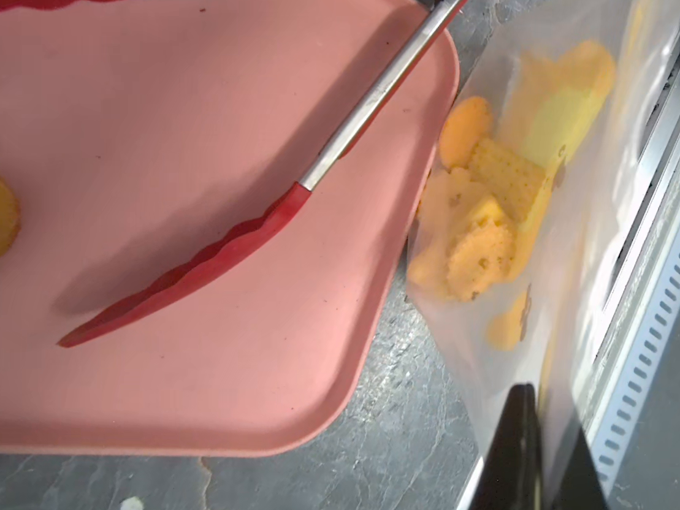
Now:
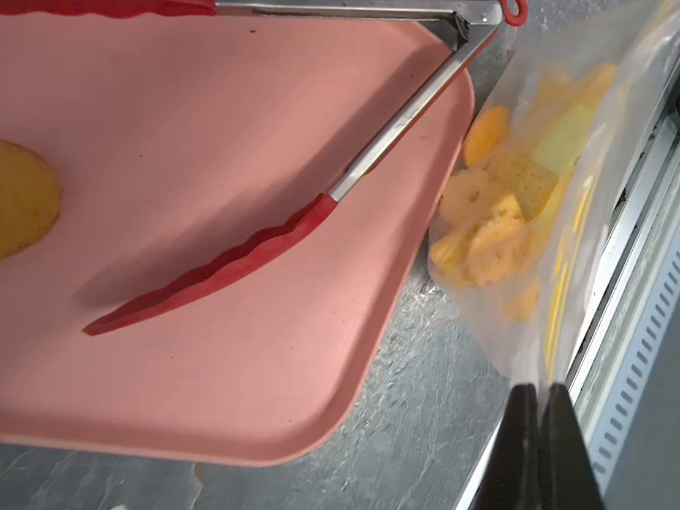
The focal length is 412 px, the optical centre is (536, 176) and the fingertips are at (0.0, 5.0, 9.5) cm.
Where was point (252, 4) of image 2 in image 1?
out of view
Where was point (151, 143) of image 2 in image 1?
[108, 144]
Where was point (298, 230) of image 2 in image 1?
[271, 223]
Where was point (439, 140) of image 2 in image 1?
[424, 112]
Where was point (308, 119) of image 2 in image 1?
[275, 103]
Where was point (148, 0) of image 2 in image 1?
out of view
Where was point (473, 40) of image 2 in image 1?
out of view
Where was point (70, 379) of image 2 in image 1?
[60, 387]
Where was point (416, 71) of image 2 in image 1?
[392, 37]
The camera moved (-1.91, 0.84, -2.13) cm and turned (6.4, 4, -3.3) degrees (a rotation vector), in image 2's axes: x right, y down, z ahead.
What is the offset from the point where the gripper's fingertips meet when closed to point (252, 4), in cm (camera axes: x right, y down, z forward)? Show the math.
In image 1: out of view, so can't triangulate
Depth by eye ~ 17.9 cm
Right of the camera ~ -12.4 cm
Down from the camera ~ -7.0 cm
Offset = (right, down, depth) - fingertips = (-12.4, -7.0, 17.9) - (0.0, 5.0, 9.5) = (-12.4, -12.0, 8.4) cm
Is that point where the fingertips would close? no
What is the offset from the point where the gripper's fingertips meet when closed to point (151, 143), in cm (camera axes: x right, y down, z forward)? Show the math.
In image 1: (108, 144)
Lens distortion: small
Corrected for the turn = (108, 144) rotated by (-6.4, -4, 3.3) degrees = (48, 162)
Disparity in x = 48 - 151 = -103 px
Pixels from centre = 48 - 536 = -488 px
Depth = (focal length * move right - pixels from centre * move ahead) / disparity = (412 * (-1.91) - (-488) * (-2.13)) / (-103) = (-786.92 - 1039.44) / (-103) = -1826.36 / (-103) = 17.7 cm
Right of the camera = (x - centre x) * depth / focal length = (151 - 536) * 17.7 / 412 = -16.5 cm
Down from the camera = (y - centre y) * depth / focal length = (143 - 176) * 17.7 / 412 = -1.4 cm
Offset = (right, down, depth) - fingertips = (-16.5, -1.4, 17.7) - (0.0, 5.0, 9.5) = (-16.5, -6.4, 8.2) cm
Is that point where the fingertips would close? no
